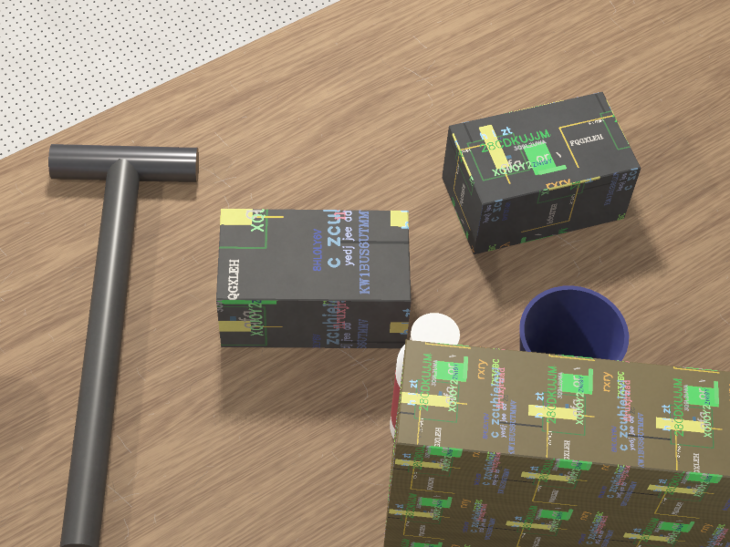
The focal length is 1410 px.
1. Range to the hammer at (107, 310)? Round it.
99 cm
2. The box at (538, 172) — depth? Round it.
101 cm
3. Pixel (501, 448) or pixel (78, 490): which one is nearer the camera?
pixel (501, 448)
